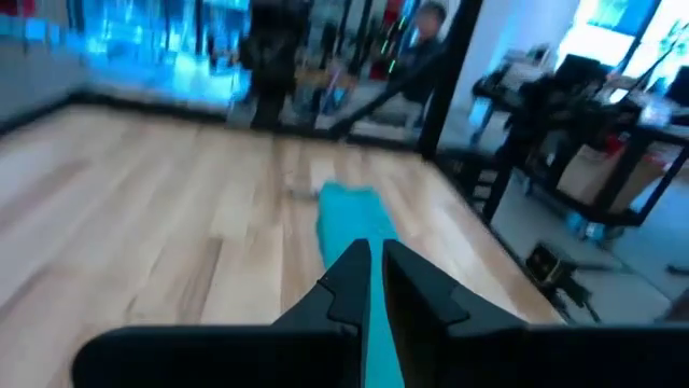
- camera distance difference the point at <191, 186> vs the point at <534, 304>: 0.114 m.
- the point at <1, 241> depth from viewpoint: 0.356 m.
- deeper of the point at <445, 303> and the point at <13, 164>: The point at <13, 164>.
